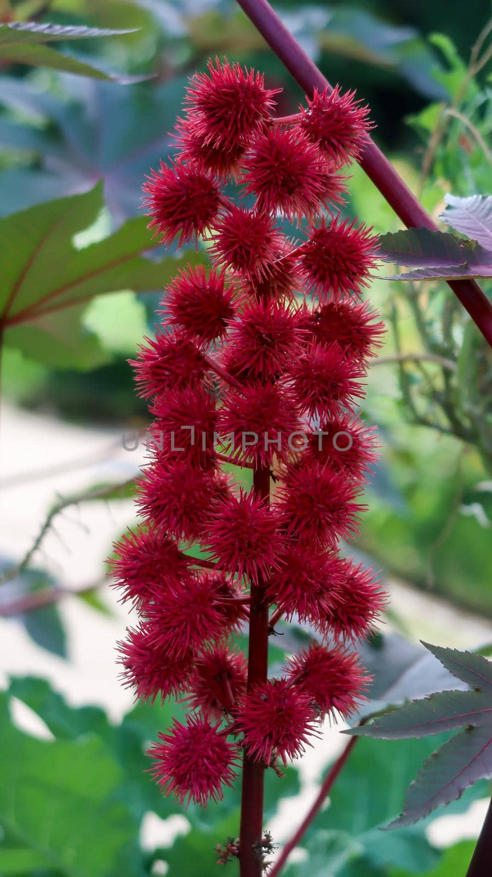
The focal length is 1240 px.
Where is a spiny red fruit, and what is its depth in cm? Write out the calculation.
Position in the image: (290, 175)
Edges: (252, 147), (338, 205)
Apparent size = sqrt((338 - 252)^2 + (205 - 147)^2) = 104 px
Real size ≈ 3.1 cm
Distance from the camera = focal length * real size / apparent size = 1240 * 3.1 / 104 = 37.0 cm
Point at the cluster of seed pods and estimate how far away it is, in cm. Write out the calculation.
Position in the image: (255, 433)
Edges: (218, 796), (261, 75)
Apparent size = sqrt((261 - 218)^2 + (796 - 75)^2) = 722 px
Real size ≈ 22.0 cm
Distance from the camera = focal length * real size / apparent size = 1240 * 22.0 / 722 = 37.8 cm
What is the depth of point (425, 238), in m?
0.397
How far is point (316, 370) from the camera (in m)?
0.368
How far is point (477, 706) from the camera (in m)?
0.375
